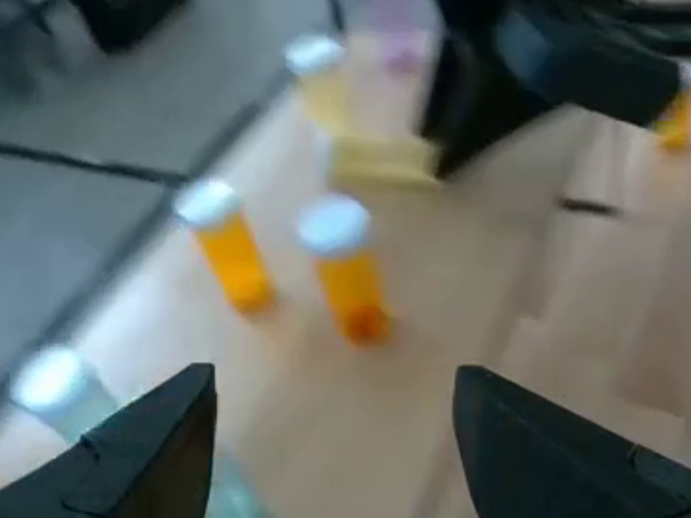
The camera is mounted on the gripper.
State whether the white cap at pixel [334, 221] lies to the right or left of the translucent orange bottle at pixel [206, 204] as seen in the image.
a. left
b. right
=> b. right
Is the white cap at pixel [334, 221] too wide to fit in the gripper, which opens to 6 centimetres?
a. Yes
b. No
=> b. No
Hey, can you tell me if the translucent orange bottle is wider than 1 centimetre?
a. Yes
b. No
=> a. Yes
